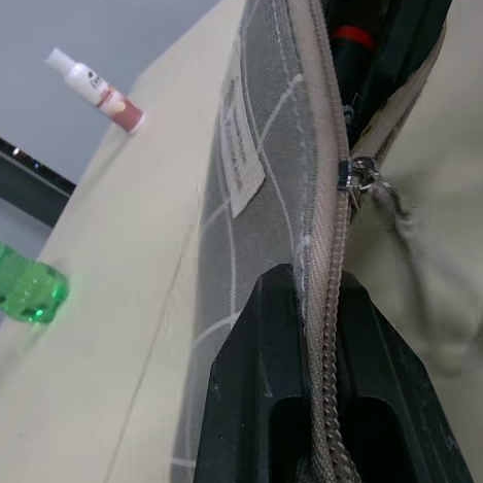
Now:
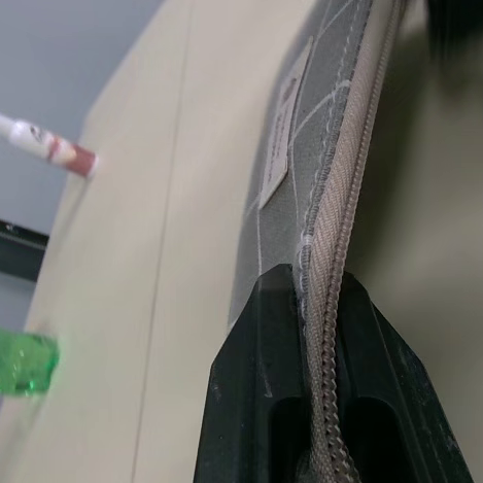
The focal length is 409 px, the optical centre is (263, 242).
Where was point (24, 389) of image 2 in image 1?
[28, 315]
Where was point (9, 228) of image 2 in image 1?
[37, 166]
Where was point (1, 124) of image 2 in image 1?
[62, 62]
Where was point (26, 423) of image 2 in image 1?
[21, 349]
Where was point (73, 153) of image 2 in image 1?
[122, 106]
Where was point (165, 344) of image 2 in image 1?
[184, 295]
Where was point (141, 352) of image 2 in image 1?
[157, 300]
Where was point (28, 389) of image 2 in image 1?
[32, 316]
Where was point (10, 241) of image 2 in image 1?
[37, 179]
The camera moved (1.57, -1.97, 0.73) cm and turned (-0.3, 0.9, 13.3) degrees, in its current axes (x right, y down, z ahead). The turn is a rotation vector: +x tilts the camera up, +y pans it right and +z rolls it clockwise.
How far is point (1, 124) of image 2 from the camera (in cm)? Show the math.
Match in image 1: (62, 62)
Lens distortion: small
With the camera's turn undone = (62, 62) rotated by (0.3, -0.9, -13.3) degrees = (17, 110)
Parallax in x = 17 - 1 = 16 px
Pixels from centre = 17 - 263 = -246 px
Depth = (focal length * move right - pixels from centre * move ahead) / parallax = (409 * 1.57 - (-246) * 0.73) / 16 = (642.13 - (-179.58)) / 16 = 821.71 / 16 = 51.4 cm
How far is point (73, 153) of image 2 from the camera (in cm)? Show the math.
Match in image 1: (122, 106)
Lens distortion: small
With the camera's turn undone = (122, 106) rotated by (0.3, -0.9, -13.3) degrees = (87, 140)
Parallax in x = 87 - 73 = 14 px
Pixels from centre = 87 - 263 = -176 px
Depth = (focal length * move right - pixels from centre * move ahead) / parallax = (409 * 1.57 - (-176) * 0.73) / 14 = (642.13 - (-128.48)) / 14 = 770.61 / 14 = 55.0 cm
